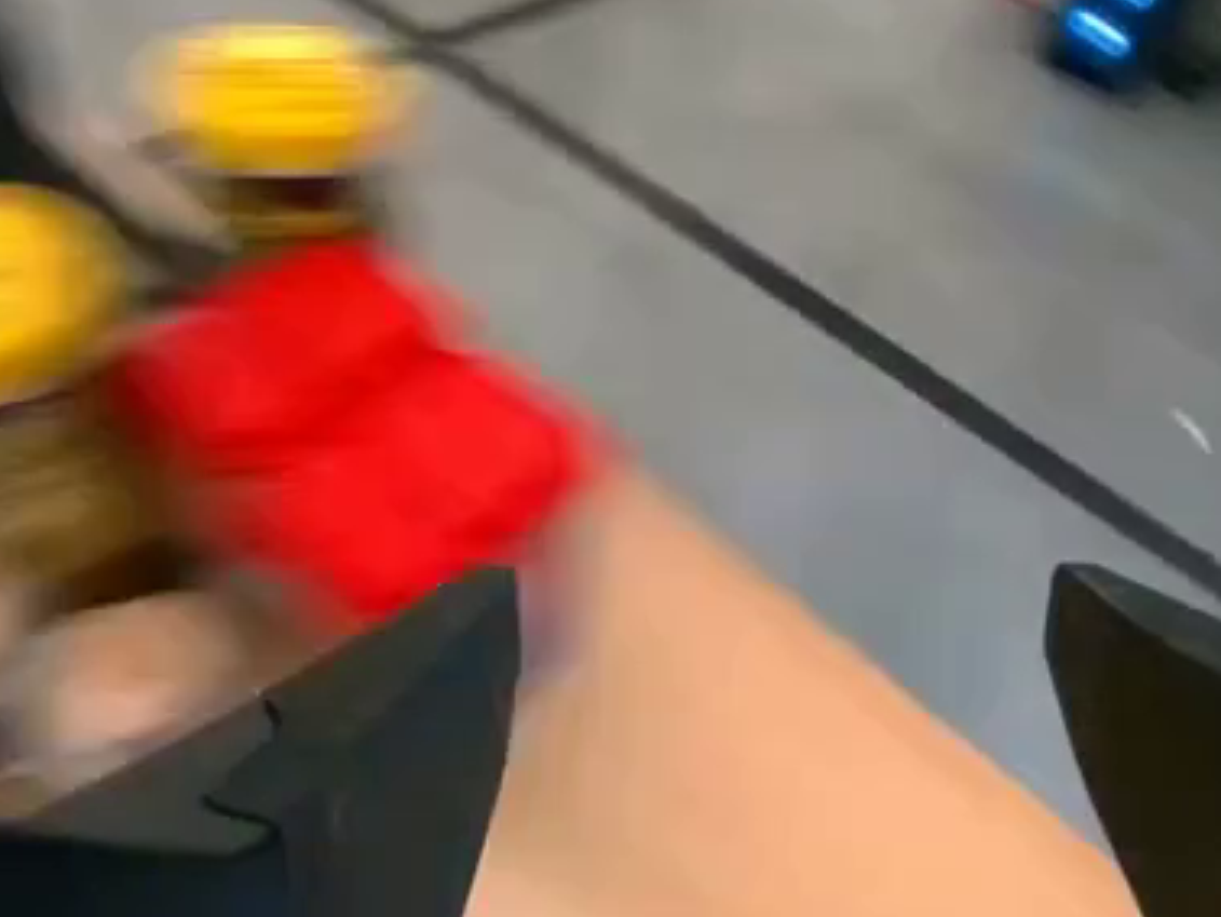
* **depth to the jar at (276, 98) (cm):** 23.8
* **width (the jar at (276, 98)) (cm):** 5.0
